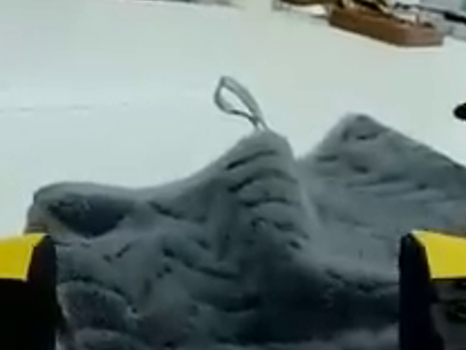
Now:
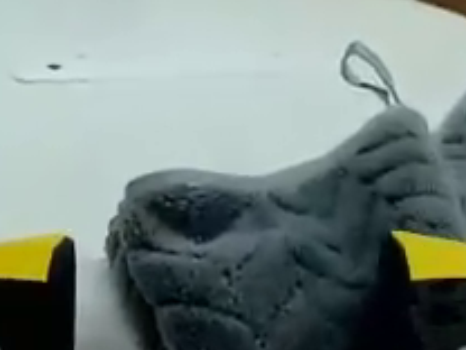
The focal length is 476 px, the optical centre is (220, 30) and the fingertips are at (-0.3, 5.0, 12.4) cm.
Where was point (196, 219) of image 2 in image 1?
[85, 220]
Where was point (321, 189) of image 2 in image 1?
[198, 198]
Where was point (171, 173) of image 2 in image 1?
[68, 185]
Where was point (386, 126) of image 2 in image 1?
[252, 146]
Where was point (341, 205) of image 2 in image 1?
[213, 210]
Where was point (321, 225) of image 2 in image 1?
[195, 226]
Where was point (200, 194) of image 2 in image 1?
[89, 200]
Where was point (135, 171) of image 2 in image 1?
[40, 183]
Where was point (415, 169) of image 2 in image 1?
[269, 181]
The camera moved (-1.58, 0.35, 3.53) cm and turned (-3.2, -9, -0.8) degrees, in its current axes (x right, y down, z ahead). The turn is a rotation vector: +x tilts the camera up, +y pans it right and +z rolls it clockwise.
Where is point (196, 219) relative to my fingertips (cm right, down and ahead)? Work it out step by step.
In image 1: (85, 220)
Lens distortion: too large to triangulate
Depth ≈ 12.7 cm
Right of the camera ≈ -0.7 cm
Down from the camera ≈ 5.3 cm
From the fingertips = (right, down, depth) - fingertips = (-0.7, 5.3, 12.7) - (-0.3, 5.0, 12.4) = (-0.4, 0.3, 0.3) cm
Would the fingertips close on that exact spot? yes
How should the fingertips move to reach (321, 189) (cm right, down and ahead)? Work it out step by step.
In image 1: (198, 198)
Lens distortion: too large to triangulate
Depth ≈ 14.6 cm
Right of the camera ≈ 3.3 cm
Down from the camera ≈ 5.2 cm
From the fingertips = (right, down, depth) - fingertips = (3.3, 5.2, 14.6) - (-0.3, 5.0, 12.4) = (3.6, 0.2, 2.2) cm
Would the fingertips close on that exact spot? no
